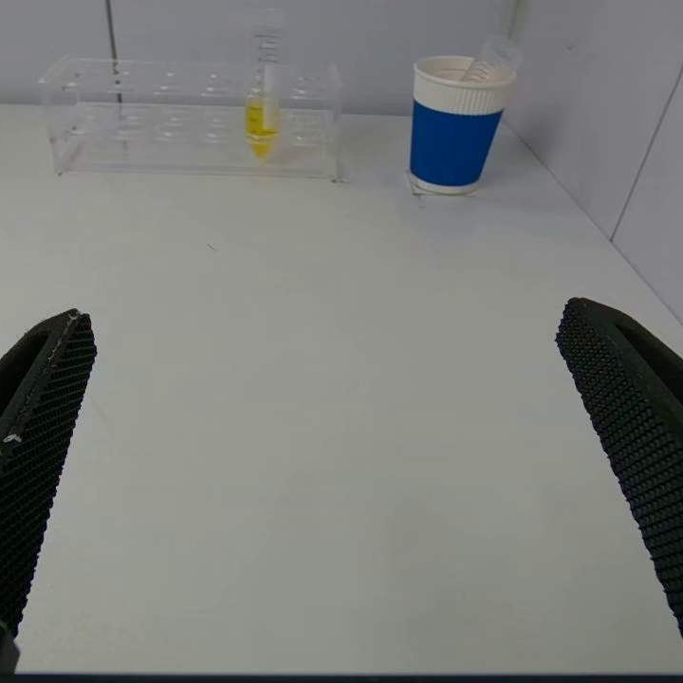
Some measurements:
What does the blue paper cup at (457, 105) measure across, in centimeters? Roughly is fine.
about 6 cm
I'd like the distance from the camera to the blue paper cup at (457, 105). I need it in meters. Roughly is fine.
about 0.45 m
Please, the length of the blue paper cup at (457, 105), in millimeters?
about 111 mm
